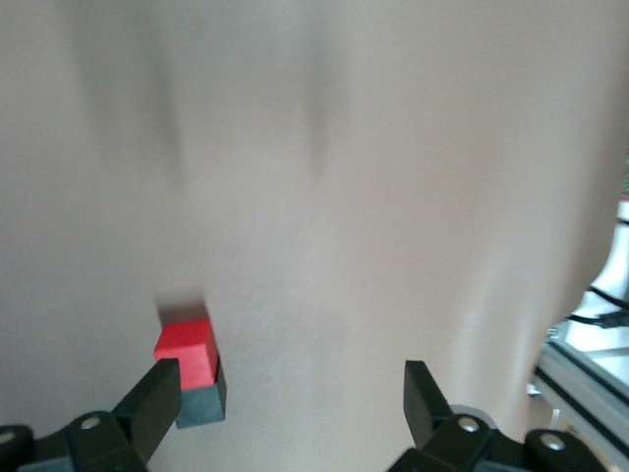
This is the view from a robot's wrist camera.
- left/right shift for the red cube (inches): 2.9 left
